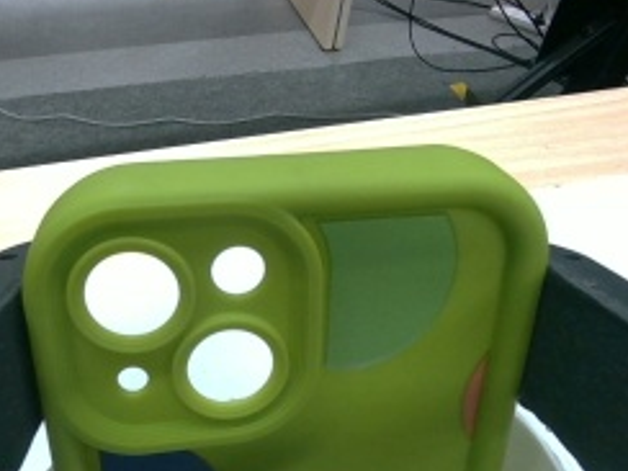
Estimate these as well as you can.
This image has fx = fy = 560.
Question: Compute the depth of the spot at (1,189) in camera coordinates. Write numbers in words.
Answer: eleven inches

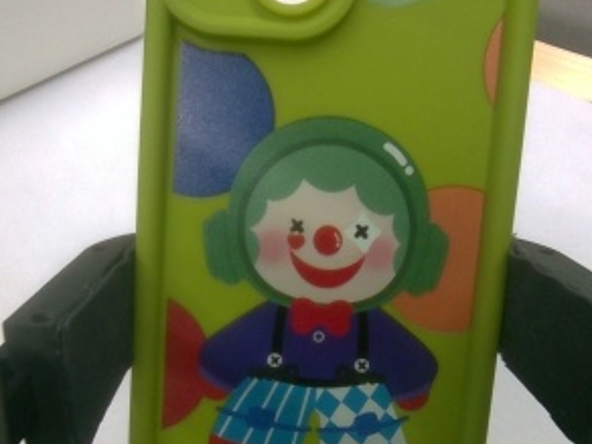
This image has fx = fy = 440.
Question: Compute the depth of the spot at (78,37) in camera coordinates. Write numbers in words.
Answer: twelve inches

